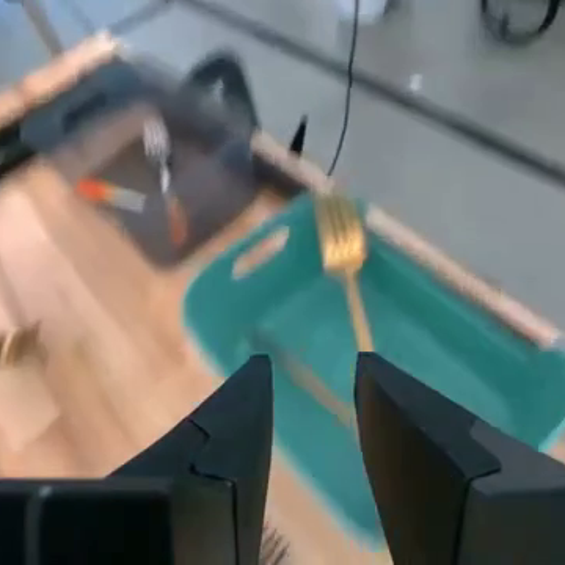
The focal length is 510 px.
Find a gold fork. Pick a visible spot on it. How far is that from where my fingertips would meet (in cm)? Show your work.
Where the fingertips would meet: at (320, 371), depth: about 10.9 cm
Gold fork: at (341, 267), depth: about 34.0 cm
Forward = object depth - fingertip depth = 34.0 - 10.9 = 23.1 cm
Right of the fingertips: about 3.7 cm
Down from the fingertips: about -3.0 cm
Distance = sqrt(forward^2 + right^2 + down^2) = sqrt(23.1^2 + 3.7^2 + (-3.0)^2) = 23.6 cm
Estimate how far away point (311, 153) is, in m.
1.729
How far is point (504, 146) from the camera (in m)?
1.564
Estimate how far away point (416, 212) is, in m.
1.483
